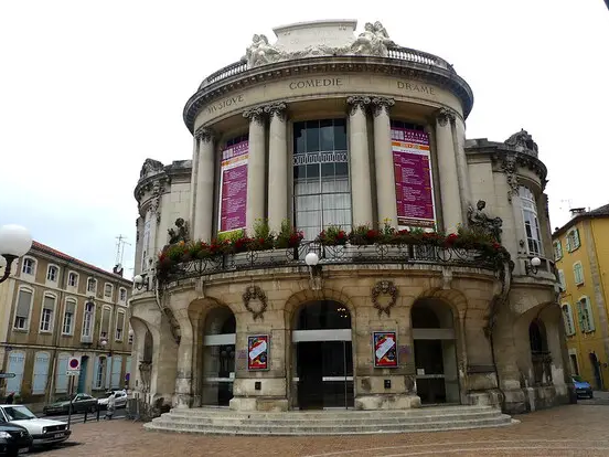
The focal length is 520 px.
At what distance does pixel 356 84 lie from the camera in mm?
24206

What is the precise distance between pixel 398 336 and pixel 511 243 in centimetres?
976

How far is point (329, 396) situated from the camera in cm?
2061

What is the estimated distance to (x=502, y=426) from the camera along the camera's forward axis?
17.8 m

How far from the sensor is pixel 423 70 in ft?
80.9

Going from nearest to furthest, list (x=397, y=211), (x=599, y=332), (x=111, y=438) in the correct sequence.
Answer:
(x=111, y=438), (x=397, y=211), (x=599, y=332)

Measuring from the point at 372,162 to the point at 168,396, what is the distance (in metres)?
15.0

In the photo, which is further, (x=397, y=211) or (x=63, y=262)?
(x=63, y=262)

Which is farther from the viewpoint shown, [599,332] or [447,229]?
[599,332]

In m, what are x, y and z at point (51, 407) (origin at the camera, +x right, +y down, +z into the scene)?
(-17.24, 12.21, 35.50)

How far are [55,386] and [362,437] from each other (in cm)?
3510

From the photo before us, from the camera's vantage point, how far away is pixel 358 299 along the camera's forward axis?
19.9 meters

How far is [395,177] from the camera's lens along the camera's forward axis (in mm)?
23564

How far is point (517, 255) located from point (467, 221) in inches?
138

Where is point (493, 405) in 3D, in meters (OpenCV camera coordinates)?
(7.53, 7.04, 20.37)

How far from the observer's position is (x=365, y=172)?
2289cm

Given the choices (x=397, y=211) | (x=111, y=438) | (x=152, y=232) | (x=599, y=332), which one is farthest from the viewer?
(x=599, y=332)

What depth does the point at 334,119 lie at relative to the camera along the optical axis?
25272 mm

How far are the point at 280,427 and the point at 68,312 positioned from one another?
3481 cm

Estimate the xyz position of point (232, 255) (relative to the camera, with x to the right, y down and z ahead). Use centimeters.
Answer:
(-304, 114, 2181)

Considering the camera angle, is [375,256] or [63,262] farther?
[63,262]

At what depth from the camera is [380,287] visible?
19.8m

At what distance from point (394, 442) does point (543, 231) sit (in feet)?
64.5
